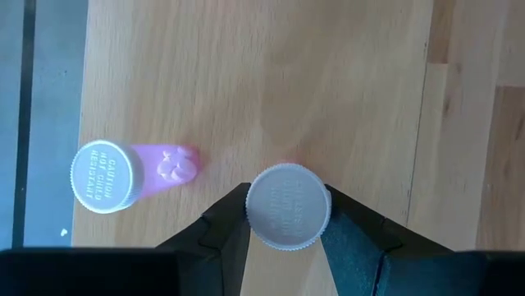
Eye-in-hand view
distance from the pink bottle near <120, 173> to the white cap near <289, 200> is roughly 5.9 cm
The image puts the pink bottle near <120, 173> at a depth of 9.2 cm.
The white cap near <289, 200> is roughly 2.7 cm across.
